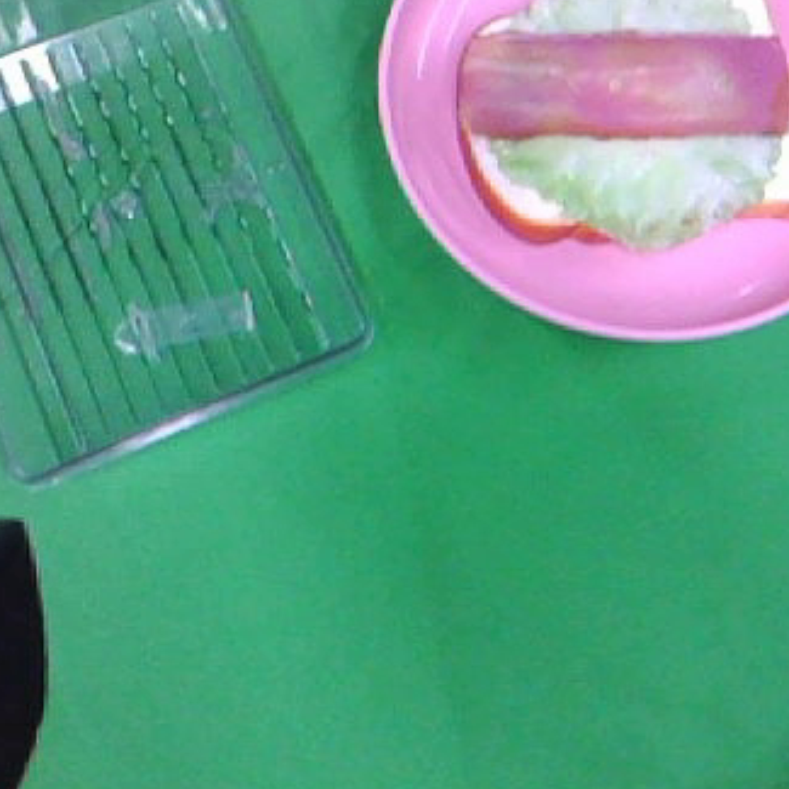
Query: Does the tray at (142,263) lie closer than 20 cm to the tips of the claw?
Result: no
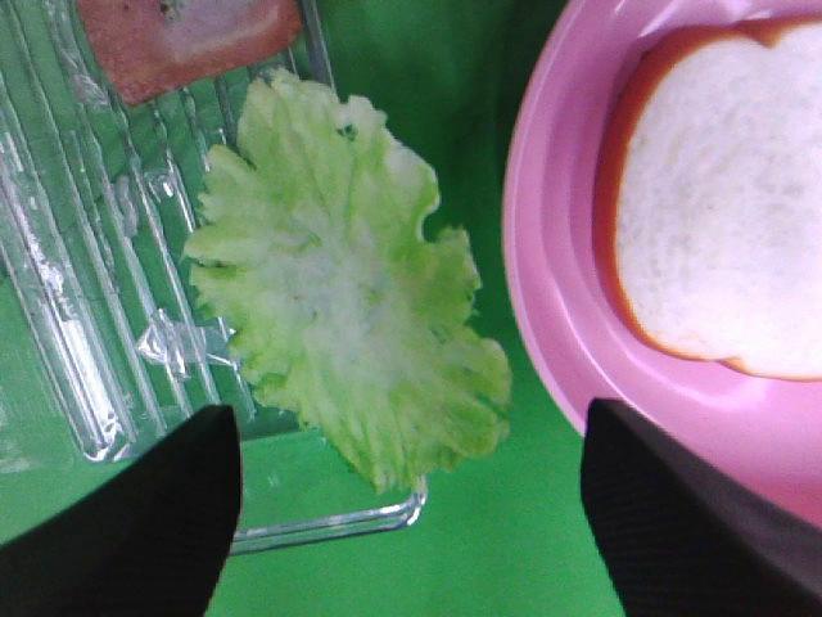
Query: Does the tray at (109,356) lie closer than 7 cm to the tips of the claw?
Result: no
